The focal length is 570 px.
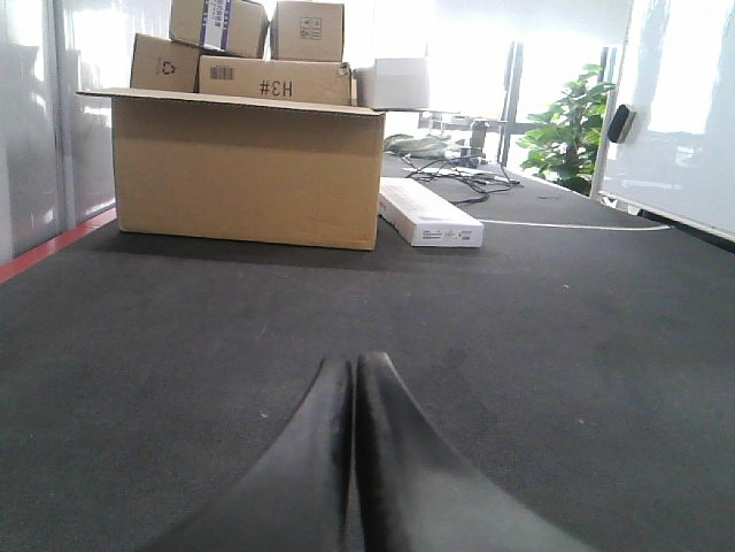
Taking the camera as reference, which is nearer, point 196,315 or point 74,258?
point 196,315

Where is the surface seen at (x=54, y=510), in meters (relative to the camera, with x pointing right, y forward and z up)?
(-0.185, 0.353, -0.161)

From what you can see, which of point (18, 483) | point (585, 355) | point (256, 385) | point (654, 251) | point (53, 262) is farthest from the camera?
point (654, 251)

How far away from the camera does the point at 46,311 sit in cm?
64.7

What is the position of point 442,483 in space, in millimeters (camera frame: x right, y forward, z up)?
(11, 71, -29)

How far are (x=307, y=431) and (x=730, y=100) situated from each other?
4.852 feet

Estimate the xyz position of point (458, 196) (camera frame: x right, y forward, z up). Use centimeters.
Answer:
(31.0, 166.2, 15.7)

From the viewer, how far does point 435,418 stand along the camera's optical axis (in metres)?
0.486

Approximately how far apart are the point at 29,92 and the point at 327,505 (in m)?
1.017

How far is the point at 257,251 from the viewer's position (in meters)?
0.943

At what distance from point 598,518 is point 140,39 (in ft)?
3.085

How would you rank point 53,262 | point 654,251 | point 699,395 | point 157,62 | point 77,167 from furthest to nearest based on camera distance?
point 654,251 → point 77,167 → point 157,62 → point 53,262 → point 699,395

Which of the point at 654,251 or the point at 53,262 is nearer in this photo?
the point at 53,262

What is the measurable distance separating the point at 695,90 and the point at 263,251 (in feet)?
3.723

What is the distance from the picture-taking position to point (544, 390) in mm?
547

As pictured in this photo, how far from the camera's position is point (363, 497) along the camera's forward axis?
8.7cm

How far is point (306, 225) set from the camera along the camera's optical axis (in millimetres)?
980

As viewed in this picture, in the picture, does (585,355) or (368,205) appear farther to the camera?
(368,205)

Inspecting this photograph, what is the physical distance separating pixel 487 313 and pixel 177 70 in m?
0.647

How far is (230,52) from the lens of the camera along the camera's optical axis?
37.45 inches

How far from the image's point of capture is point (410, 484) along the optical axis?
0.071m

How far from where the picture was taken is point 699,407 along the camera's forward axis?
21.14 inches

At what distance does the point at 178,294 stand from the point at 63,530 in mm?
406
